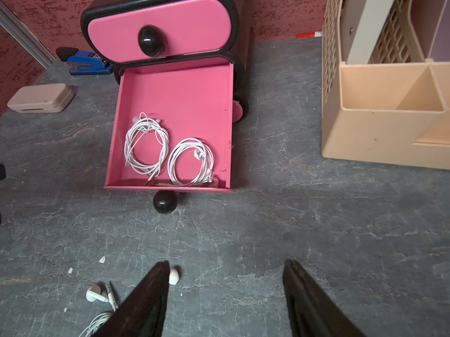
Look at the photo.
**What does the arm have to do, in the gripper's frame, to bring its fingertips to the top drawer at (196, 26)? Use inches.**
left by 1.3 inches, up by 4.8 inches, forward by 7.4 inches

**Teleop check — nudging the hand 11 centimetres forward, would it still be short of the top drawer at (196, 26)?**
yes

